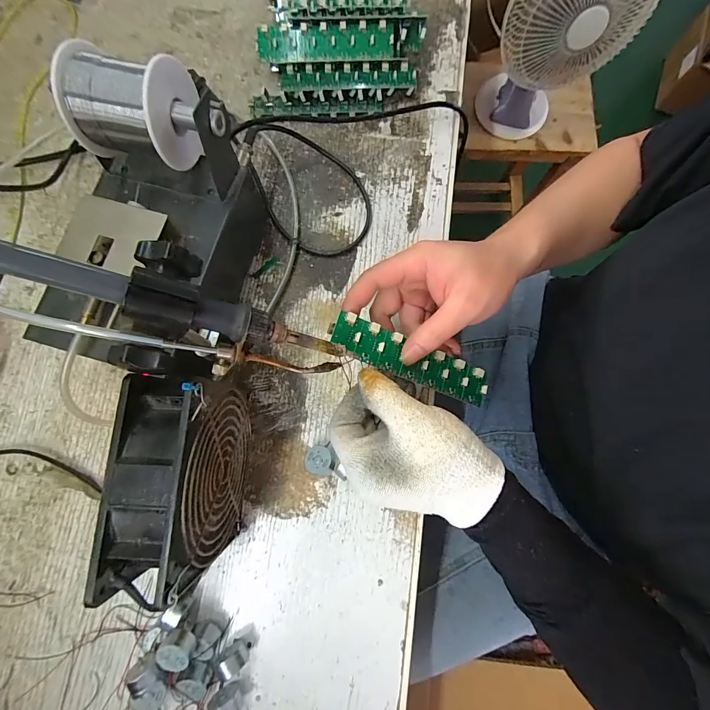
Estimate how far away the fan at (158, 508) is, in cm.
23.7
